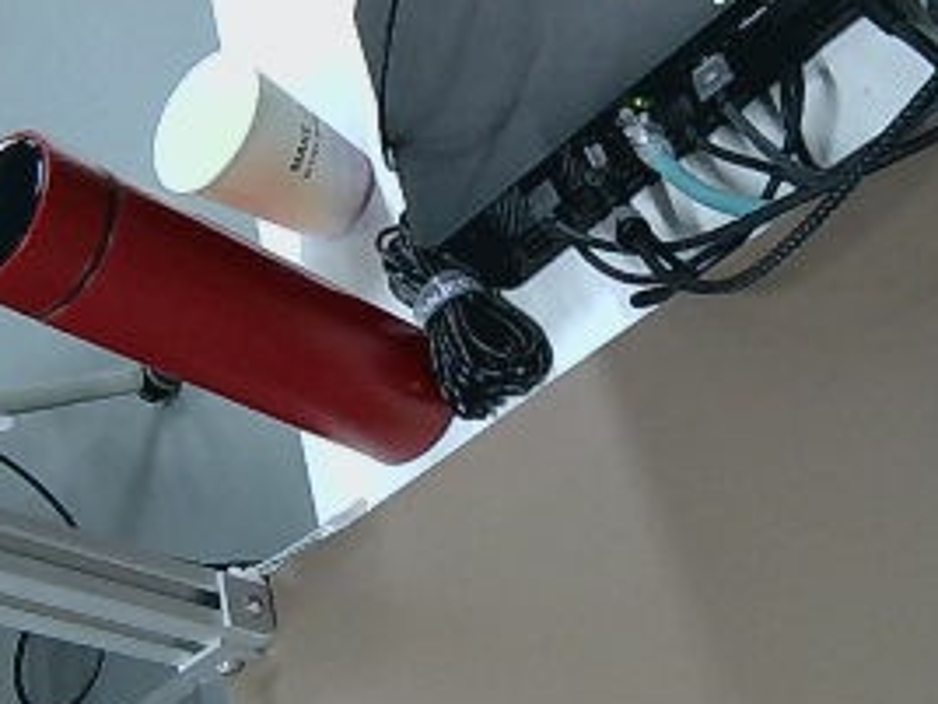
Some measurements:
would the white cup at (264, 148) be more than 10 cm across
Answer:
nope
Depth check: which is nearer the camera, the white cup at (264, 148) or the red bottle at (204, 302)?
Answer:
the red bottle
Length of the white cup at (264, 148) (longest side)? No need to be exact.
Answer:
about 11 cm
